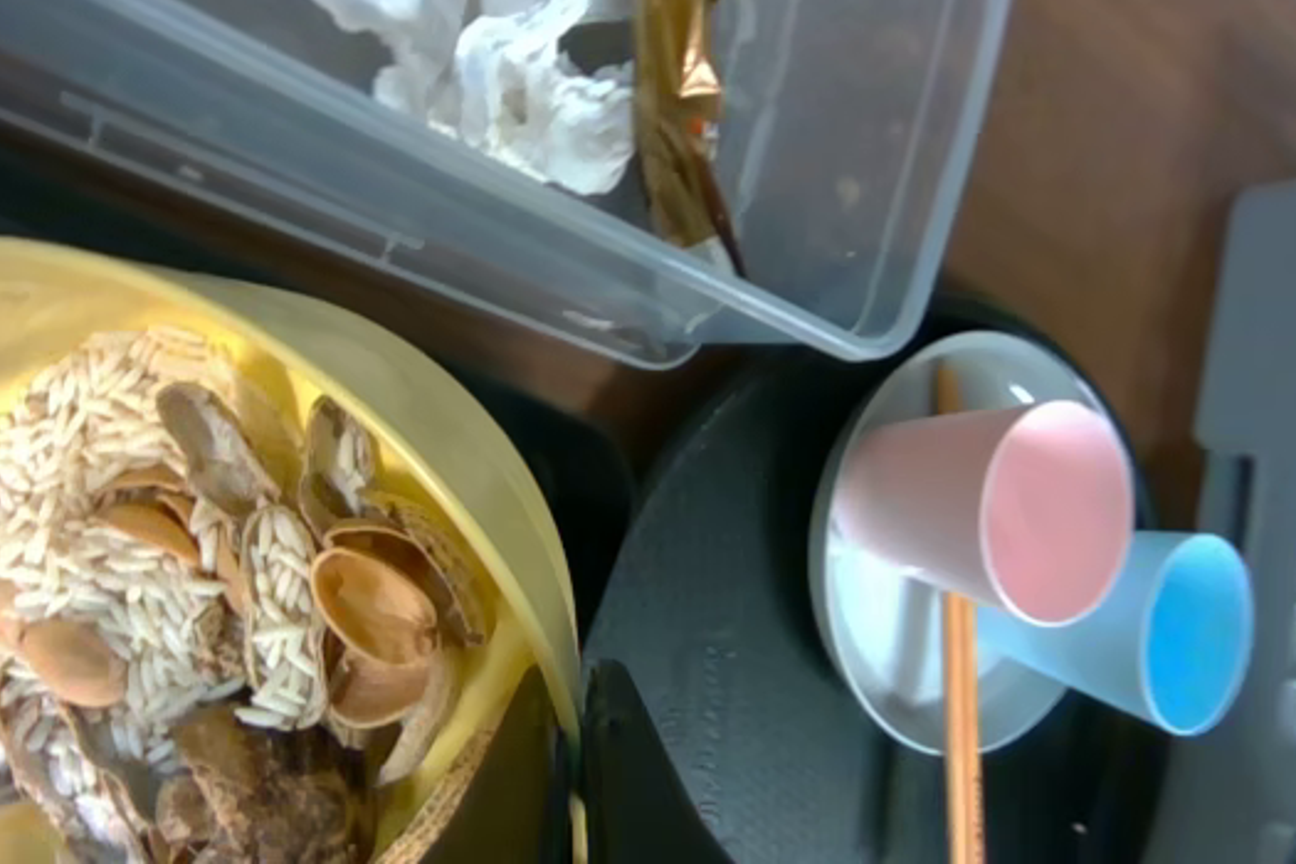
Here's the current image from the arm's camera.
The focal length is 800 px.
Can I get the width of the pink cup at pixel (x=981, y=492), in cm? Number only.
6.6

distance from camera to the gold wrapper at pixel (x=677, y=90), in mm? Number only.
270

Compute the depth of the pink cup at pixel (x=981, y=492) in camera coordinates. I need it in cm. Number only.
25.7

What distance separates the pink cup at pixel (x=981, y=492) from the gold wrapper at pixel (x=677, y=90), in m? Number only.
0.166

